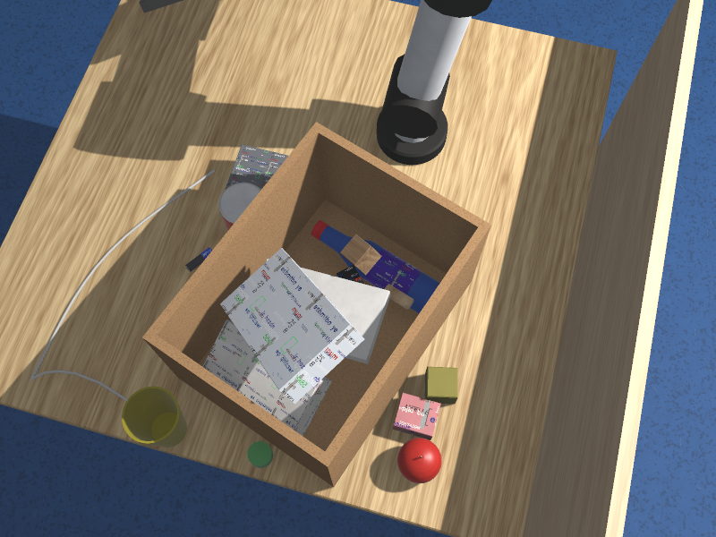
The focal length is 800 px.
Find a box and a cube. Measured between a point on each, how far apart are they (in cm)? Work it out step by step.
Box: at (416, 416), depth ≈ 119.8 cm
Cube: at (361, 254), depth ≈ 114.7 cm
Offset in the image plane ≈ 25.7 cm
Depth offset = 119.8 − 114.7 = 5.1 cm
Distance = √(offset in the image plane² + depth offset²) = √(25.7² + 5.1²) = 26.2 cm
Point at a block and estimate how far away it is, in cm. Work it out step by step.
Position in the image: (441, 385)
Edges: (441, 367), (441, 403)
Span in pixels = 403 − 367 = 36 px
Real span ≈ 5.4 cm
Distance = focal length × real span / span in pixels = 800 × 5.4 / 36 = 120.0 cm
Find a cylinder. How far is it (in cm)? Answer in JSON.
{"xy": [259, 455], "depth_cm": 118.9}
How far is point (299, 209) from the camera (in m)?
1.282
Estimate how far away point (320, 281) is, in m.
1.173
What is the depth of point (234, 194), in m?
1.254
